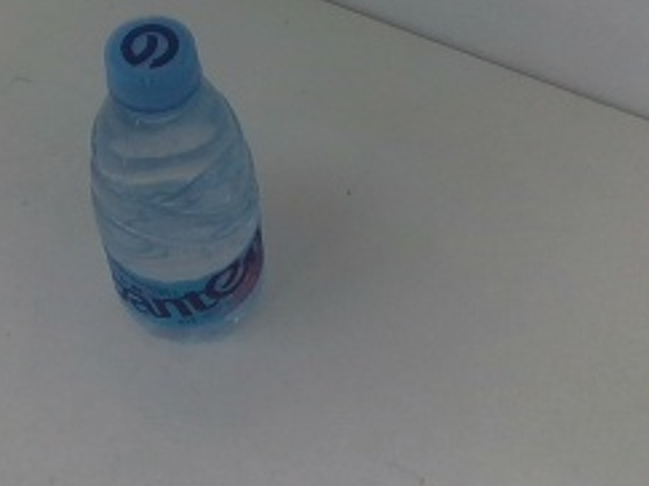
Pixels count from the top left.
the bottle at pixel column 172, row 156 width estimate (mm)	61
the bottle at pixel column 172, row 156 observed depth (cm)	42.9
